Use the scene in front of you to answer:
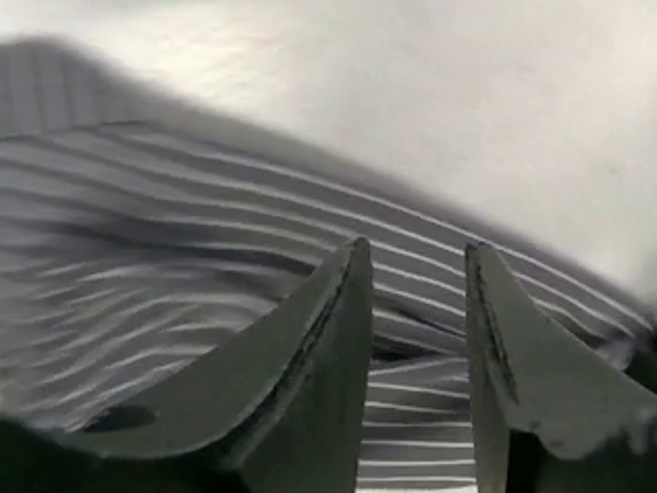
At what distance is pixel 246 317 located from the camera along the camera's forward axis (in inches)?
10.61

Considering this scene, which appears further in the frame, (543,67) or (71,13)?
(543,67)

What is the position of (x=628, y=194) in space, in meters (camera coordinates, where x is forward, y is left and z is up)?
(0.279, -0.106, 0.018)

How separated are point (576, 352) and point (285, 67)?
15.5 cm

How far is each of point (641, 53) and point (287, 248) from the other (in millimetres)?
129

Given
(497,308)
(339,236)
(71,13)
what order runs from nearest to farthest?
(497,308)
(71,13)
(339,236)

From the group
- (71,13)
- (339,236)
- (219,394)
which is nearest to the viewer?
(219,394)

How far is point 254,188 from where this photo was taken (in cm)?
24.4

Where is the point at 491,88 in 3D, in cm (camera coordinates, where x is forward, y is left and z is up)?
(24.4, -5.0, 4.8)

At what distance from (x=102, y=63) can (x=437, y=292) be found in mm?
132

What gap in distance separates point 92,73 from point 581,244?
171 mm

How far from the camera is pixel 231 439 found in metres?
0.067

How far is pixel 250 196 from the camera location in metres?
0.246

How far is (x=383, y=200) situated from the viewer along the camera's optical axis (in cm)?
25.7

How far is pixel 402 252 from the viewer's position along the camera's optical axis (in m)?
0.270

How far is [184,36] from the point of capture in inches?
8.52

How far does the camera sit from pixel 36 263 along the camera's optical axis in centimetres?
24.3

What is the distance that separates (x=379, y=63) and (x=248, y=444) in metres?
0.180

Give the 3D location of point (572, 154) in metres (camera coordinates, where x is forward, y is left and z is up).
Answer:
(0.264, -0.081, 0.030)

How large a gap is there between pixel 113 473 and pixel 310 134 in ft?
0.651

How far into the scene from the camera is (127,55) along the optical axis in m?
0.216

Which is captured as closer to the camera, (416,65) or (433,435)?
(416,65)

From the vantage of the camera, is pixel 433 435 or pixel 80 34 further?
pixel 433 435
